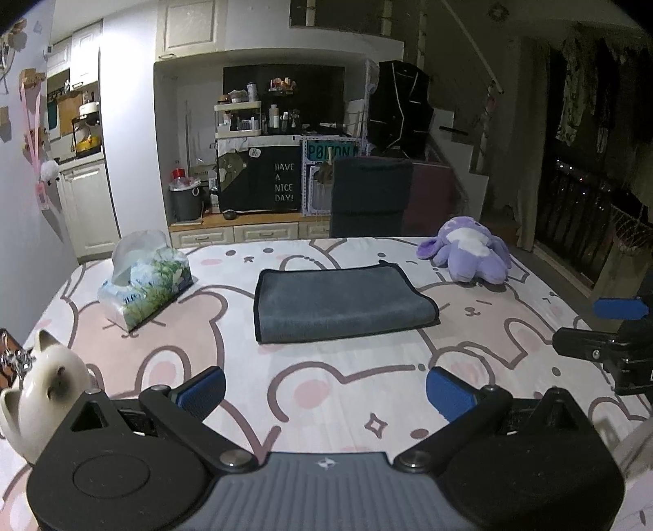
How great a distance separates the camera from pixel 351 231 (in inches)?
56.08

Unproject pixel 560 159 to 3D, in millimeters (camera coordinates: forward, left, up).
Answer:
(2059, -2278, 1343)

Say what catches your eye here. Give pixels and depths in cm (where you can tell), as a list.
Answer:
- tissue pack (145, 284): 45.5 cm
- table (327, 376): 40.9 cm
- dark grey towel (338, 304): 52.1 cm
- white cat figurine (38, 382)
- dark chair (372, 196): 133.8 cm
- purple plush toy (467, 255): 60.3 cm

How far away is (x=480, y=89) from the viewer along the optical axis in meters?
1.79

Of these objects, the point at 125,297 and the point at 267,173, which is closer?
the point at 125,297

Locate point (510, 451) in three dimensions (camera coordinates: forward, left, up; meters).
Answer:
(0.054, -0.042, -0.035)

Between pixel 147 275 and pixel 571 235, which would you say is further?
pixel 571 235

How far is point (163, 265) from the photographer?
1.619 ft

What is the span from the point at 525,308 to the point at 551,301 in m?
0.11

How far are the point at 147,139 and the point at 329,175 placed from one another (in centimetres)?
133.9

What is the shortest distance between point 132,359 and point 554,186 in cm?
338.8

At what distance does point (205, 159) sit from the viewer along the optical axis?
7.311 feet

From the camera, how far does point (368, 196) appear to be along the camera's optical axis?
1332 millimetres

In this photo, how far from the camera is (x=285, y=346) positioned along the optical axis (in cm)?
45.2

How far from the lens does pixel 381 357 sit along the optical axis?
442 mm

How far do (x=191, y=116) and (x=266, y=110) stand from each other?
0.67m

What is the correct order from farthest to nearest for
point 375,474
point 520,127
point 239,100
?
point 520,127 → point 239,100 → point 375,474

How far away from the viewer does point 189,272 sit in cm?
55.8
